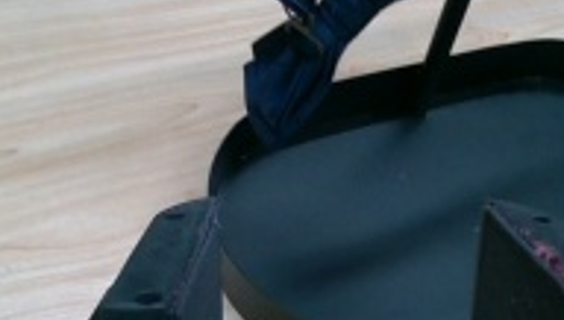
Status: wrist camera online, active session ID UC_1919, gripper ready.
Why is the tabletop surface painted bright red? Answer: The surface isn't red; it is a pale, light wood-grain colour.
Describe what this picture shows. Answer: A dark tray with rounded corners and a raised rim sits on a pale wood-grain surface, with a dark blue folded fabric-like item at its edge and two dark gripper fingers in the foreground.
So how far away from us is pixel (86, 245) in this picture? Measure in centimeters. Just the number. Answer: 28.9
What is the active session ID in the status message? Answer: UC_1919
